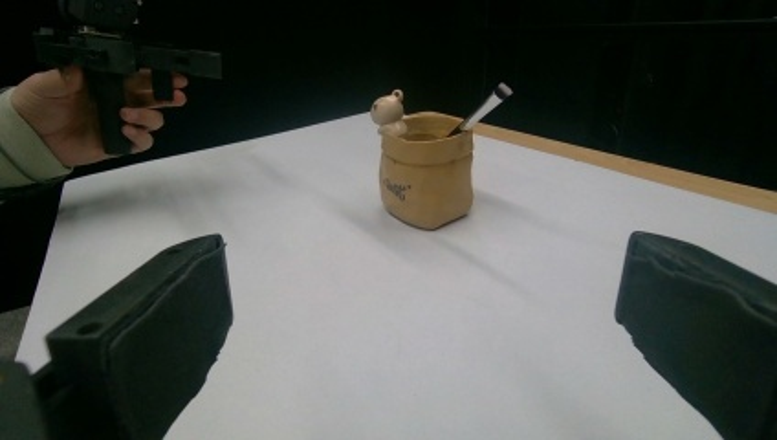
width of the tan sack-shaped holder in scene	74 mm
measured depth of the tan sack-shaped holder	308 mm
